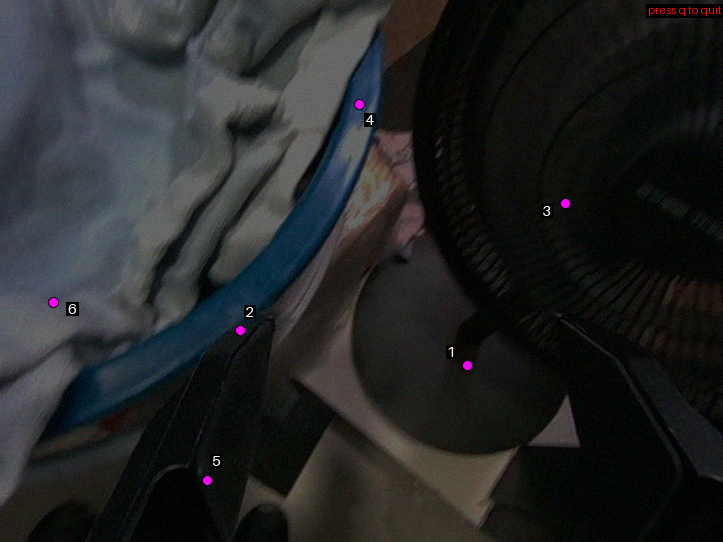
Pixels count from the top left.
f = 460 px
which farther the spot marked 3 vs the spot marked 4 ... The spot marked 3.
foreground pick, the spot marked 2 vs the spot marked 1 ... The spot marked 2.
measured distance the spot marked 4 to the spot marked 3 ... 7 inches.
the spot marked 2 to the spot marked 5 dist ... 2 inches.
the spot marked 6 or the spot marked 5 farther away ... The spot marked 6.
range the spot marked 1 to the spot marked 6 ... 23 inches.
